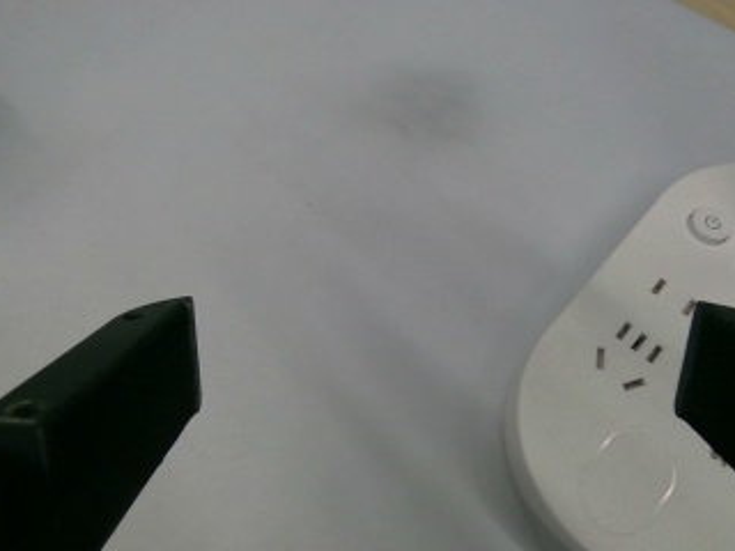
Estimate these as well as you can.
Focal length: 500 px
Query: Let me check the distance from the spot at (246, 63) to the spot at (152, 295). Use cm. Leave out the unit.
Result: 14.7
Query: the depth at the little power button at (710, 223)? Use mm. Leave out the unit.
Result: 191
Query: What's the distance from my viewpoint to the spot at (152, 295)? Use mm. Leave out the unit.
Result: 233
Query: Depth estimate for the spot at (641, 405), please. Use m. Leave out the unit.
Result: 0.166
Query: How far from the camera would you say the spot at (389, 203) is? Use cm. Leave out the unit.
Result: 24.4
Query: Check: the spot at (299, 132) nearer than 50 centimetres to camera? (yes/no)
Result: Yes
